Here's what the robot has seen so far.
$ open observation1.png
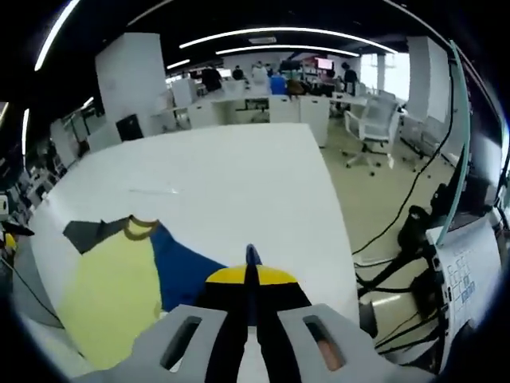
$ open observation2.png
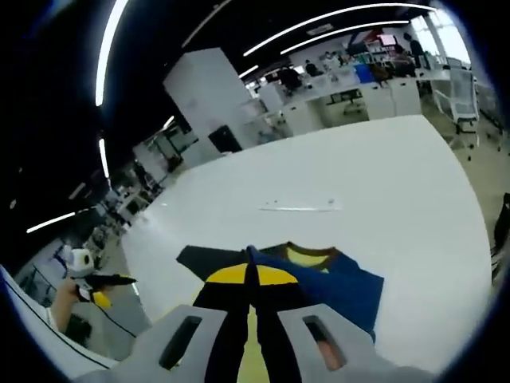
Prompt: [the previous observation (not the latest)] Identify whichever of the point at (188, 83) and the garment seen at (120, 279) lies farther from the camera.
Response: The point at (188, 83) lies farther out.

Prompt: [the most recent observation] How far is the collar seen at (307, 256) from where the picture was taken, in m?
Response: About 0.36 meters from the camera.

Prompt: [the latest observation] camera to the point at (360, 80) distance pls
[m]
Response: I'd say 1.44 meters.

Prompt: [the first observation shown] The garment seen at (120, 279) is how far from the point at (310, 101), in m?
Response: Just about 2.30 meters.

